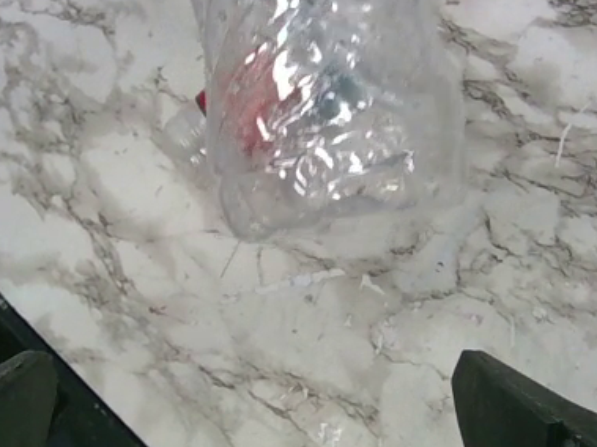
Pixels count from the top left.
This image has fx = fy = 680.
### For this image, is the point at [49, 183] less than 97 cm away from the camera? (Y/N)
Y

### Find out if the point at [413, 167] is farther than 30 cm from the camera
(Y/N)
N

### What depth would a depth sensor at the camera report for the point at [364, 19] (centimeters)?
15

